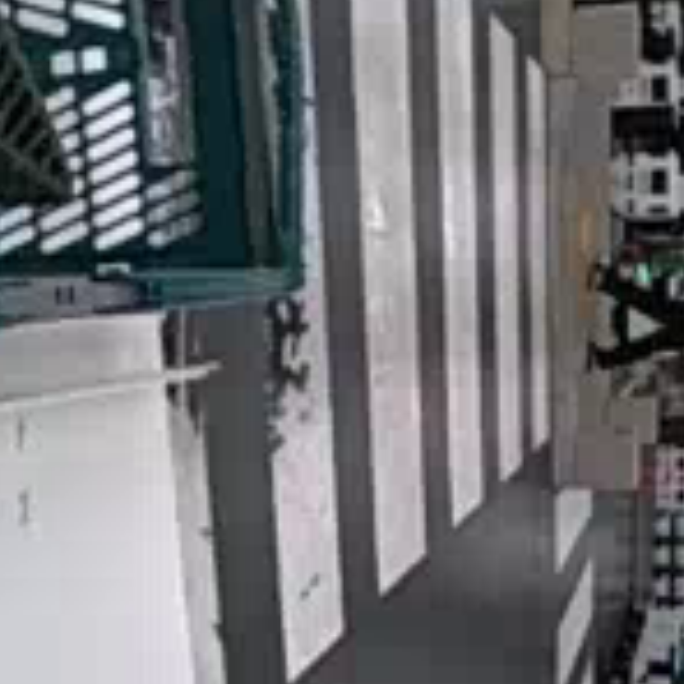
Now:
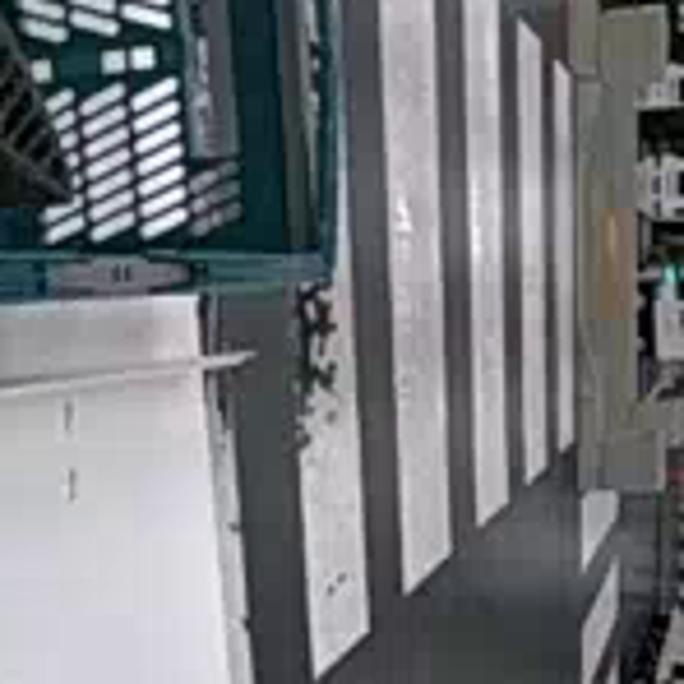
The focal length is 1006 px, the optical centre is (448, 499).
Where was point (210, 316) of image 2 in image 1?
[174, 329]
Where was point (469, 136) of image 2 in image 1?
[442, 132]
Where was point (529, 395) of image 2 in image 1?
[503, 393]
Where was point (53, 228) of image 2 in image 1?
[2, 238]
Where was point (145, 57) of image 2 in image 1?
[96, 59]
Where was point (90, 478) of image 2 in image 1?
[52, 493]
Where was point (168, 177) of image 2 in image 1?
[122, 187]
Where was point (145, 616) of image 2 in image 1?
[105, 643]
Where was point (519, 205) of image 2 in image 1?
[493, 202]
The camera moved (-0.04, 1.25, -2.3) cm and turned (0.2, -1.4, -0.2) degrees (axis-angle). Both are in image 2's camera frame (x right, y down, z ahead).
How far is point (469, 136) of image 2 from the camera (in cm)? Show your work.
In image 1: (442, 132)
Lens distortion: small
Without the rotation = (442, 132) rotated by (-0.2, 1.4, 0.2) degrees = (468, 136)
Parallax in x = 468 - 469 = -1 px, too small to triangulate
Depth ≈ 391.4 cm
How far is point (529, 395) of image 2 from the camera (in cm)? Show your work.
In image 1: (503, 393)
Lens distortion: small
Without the rotation = (503, 393) rotated by (-0.2, 1.4, 0.2) degrees = (528, 397)
Parallax in y = 397 - 395 = 2 px, too small to triangulate
Depth ≈ 511.5 cm
